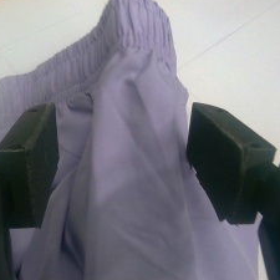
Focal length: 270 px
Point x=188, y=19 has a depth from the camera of 304 mm.
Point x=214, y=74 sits 281 mm from the camera.
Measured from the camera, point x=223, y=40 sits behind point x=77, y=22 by 55 mm.
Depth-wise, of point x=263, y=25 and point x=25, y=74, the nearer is point x=25, y=74.
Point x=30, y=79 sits 193 mm from the camera.
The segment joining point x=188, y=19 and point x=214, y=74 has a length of 74 mm.
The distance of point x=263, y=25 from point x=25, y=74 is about 288 mm.
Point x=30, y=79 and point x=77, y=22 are 92 mm apart.
